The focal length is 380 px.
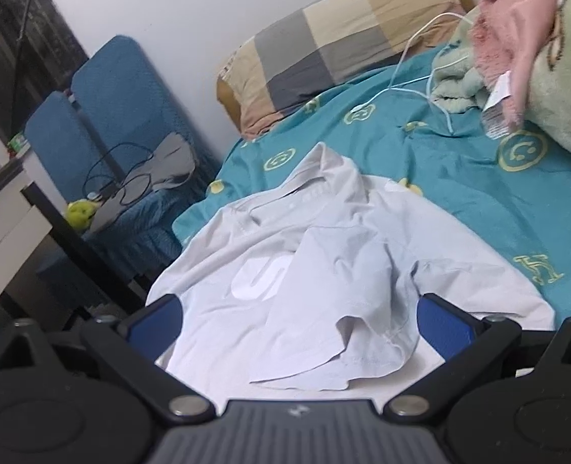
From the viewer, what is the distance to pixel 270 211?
59.6 cm

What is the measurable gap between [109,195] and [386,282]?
1259 millimetres

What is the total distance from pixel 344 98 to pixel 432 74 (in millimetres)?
219

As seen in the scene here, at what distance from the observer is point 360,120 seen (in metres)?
0.72

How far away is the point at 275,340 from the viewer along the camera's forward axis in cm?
37.7

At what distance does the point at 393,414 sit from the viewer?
0.06 metres

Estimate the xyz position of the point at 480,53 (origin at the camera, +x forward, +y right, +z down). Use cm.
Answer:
(43.1, 27.1, -24.7)

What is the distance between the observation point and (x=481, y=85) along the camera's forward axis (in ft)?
1.50

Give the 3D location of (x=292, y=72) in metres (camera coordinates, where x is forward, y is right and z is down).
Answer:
(0.923, 0.017, -0.418)

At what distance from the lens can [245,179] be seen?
2.537 feet

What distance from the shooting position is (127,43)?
1185 mm

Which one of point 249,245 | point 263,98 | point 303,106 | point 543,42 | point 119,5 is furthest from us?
point 119,5

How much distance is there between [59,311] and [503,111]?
6.726ft

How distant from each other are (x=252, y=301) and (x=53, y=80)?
1.65 m

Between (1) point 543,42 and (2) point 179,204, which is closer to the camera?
(1) point 543,42

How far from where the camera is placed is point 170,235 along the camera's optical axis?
3.789ft

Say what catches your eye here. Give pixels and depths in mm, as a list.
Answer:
- checked pillow (344, 41): 866 mm
- bed (461, 197): 411 mm

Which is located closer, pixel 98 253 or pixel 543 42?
pixel 543 42
